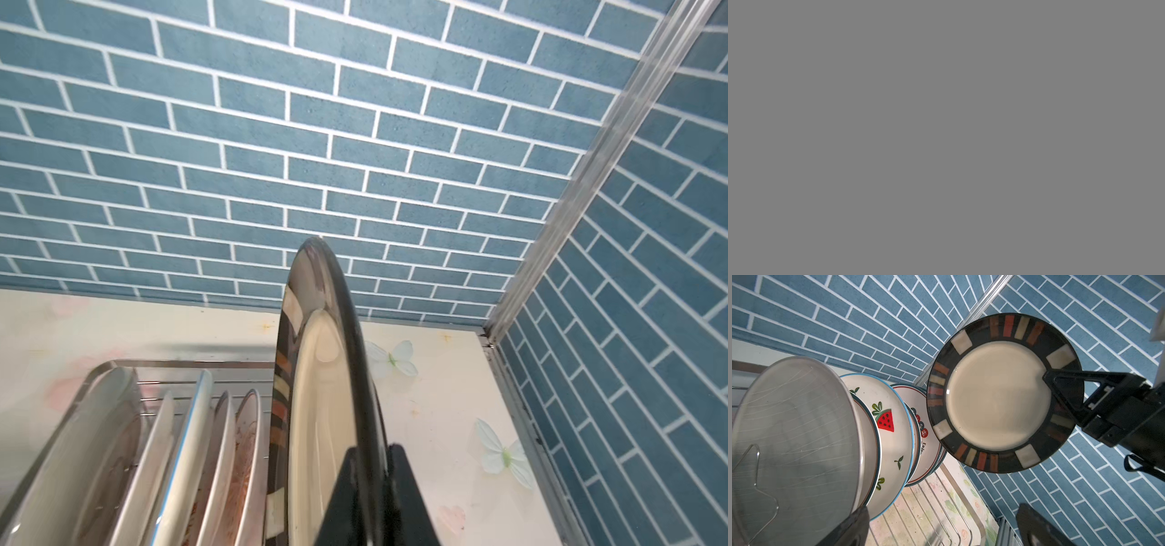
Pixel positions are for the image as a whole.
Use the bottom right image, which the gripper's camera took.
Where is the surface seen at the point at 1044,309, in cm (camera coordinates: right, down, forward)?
(38.1, -39.7, 56.9)

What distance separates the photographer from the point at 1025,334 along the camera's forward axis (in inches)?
8.74

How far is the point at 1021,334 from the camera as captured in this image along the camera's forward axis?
22.4 centimetres

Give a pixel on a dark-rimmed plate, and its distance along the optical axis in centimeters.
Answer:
(996, 392), 25.2 centimeters

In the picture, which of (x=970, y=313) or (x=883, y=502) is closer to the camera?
(x=883, y=502)

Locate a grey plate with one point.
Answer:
(795, 427)

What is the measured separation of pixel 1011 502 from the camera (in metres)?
0.646

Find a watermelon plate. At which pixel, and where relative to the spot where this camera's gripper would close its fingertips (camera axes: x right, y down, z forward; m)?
(891, 436), offset (-0.075, -0.032, 0.131)

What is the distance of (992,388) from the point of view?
0.252 meters

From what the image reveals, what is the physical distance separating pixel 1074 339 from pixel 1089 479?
45.5 cm

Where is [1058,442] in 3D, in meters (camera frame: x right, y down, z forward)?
(0.165, 0.025, 0.216)

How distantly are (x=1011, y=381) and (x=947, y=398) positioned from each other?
0.358 feet

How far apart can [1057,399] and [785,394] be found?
35.4 centimetres

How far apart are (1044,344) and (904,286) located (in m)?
0.436

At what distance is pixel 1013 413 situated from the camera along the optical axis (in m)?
0.247

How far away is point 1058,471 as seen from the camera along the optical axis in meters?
0.564

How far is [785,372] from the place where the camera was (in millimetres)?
174

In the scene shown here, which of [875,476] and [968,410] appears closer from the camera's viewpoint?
[875,476]

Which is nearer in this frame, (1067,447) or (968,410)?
(968,410)

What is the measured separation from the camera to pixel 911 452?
21.0 centimetres
